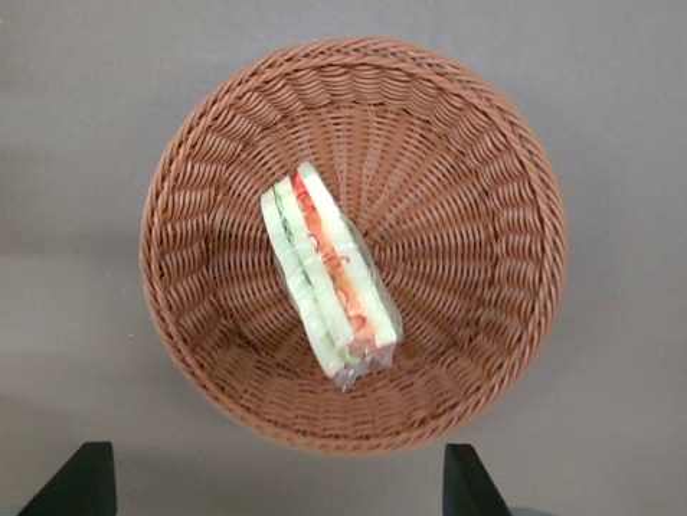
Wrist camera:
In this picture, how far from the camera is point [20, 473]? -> approximately 47.6 cm
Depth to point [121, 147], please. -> approximately 42.0 cm
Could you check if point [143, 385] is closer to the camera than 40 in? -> yes
